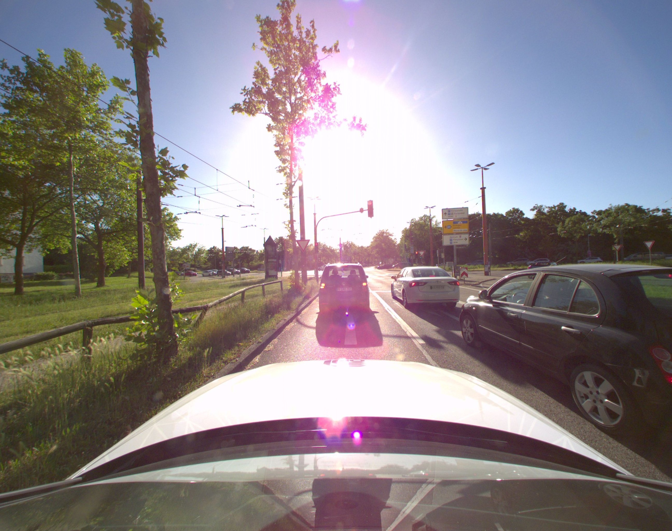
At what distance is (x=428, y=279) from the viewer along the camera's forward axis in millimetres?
8166

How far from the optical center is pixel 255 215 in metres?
22.1

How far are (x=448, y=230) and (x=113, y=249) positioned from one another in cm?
3526

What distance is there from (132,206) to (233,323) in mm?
26159

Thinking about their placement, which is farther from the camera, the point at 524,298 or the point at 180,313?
the point at 180,313

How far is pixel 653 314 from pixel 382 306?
7.24 metres

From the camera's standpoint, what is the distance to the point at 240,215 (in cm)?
2270

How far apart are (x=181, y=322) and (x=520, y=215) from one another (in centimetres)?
7886

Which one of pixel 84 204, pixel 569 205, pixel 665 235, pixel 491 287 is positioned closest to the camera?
pixel 491 287

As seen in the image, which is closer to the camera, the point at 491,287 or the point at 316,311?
the point at 491,287

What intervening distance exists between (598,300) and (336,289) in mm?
5932

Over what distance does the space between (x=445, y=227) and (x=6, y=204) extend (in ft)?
129

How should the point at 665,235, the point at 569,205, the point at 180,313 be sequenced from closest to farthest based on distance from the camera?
the point at 180,313 → the point at 665,235 → the point at 569,205

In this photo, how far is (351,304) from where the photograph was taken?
832 centimetres

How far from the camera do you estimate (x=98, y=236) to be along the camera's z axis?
26668mm

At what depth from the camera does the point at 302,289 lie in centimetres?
1229

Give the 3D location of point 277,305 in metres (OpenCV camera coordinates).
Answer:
(-2.12, 1.38, 8.43)

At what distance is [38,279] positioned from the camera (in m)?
35.2

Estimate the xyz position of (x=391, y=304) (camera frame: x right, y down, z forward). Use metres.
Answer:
(1.94, 1.54, 9.70)

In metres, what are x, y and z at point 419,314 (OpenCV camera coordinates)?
(2.44, 1.54, 7.78)

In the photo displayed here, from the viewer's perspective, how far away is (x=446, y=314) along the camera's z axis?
7.55 metres

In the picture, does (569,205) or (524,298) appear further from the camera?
(569,205)

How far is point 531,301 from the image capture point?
3306 millimetres
